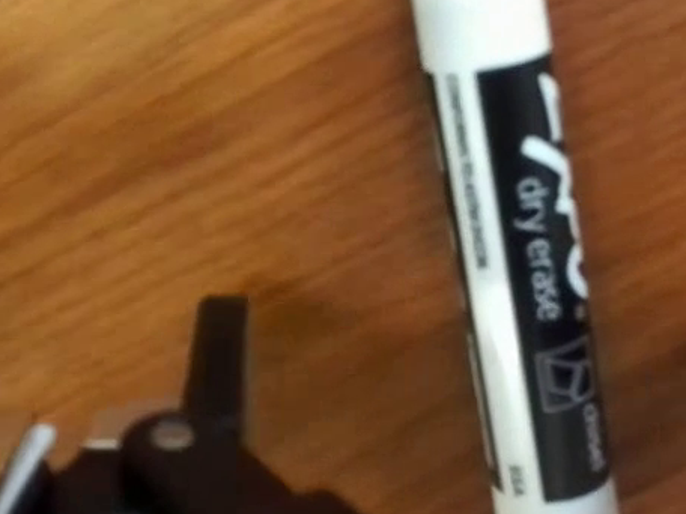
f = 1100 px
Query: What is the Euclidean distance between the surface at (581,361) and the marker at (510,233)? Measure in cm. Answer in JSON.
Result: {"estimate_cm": 2.2}
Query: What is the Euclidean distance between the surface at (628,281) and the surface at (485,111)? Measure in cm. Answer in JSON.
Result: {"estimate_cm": 3.9}
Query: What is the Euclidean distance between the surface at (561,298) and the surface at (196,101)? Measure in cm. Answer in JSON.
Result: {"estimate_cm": 6.0}
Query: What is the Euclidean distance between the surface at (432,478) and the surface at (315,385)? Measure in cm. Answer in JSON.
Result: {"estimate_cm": 2.5}
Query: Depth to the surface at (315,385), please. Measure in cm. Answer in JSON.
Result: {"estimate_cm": 17.6}
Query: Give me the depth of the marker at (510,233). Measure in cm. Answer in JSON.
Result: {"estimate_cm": 15.1}
